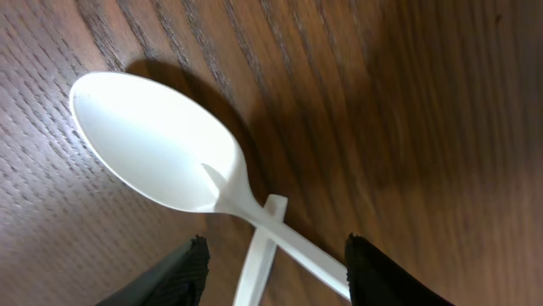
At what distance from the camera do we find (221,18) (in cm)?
9.2

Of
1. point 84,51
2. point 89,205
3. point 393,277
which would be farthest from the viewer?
point 89,205

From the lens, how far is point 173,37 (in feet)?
0.303

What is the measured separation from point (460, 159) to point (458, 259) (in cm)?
6.0

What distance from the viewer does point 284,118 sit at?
10.6 cm

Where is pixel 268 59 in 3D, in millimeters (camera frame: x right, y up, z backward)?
(-2, 33, -98)

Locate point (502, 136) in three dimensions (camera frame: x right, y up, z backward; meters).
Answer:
(0.101, 0.007, -0.120)

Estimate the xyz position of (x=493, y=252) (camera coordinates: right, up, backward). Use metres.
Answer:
(0.117, -0.053, -0.145)

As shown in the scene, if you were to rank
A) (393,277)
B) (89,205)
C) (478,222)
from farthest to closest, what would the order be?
1. (478,222)
2. (89,205)
3. (393,277)

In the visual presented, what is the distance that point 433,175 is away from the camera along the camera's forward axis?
123 millimetres

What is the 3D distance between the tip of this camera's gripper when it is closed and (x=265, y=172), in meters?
0.032

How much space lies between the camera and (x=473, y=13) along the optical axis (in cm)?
10.0

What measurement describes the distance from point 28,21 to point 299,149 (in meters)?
0.100

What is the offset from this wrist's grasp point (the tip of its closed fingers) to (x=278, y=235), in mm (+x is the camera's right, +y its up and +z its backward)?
(3, -3, -27)

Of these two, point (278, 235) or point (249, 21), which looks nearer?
point (249, 21)

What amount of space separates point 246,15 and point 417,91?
71mm

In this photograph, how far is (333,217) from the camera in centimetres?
12.6

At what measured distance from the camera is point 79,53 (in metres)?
0.091

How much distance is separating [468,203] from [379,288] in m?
0.094

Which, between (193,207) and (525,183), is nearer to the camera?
(193,207)

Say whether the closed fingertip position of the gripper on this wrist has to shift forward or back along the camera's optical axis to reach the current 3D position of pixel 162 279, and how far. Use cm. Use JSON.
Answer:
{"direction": "back", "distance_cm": 3.3}

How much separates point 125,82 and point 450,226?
6.08 inches

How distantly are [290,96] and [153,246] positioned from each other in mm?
88

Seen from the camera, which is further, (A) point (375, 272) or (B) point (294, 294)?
(B) point (294, 294)

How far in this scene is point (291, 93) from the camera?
0.103 meters

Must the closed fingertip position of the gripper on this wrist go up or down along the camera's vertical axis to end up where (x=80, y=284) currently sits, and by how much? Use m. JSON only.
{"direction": "down", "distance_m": 0.026}

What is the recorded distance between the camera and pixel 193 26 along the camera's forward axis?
0.092 meters
